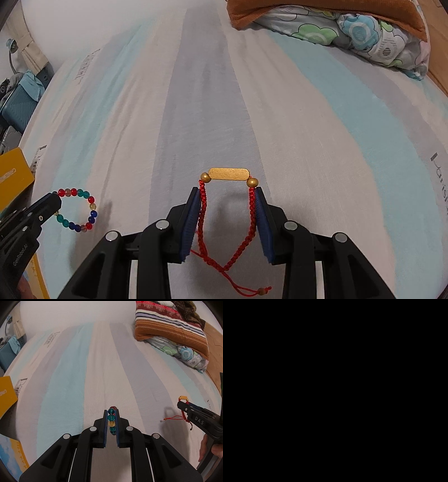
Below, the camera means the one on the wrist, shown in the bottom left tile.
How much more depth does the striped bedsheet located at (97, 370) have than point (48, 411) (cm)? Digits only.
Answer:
11.1
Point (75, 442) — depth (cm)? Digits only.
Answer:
6.0
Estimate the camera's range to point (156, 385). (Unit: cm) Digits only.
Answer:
28.7
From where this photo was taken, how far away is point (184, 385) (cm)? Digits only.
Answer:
30.7
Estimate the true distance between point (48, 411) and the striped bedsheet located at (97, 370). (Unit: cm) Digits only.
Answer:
22.1
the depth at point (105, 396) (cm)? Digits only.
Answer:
24.5
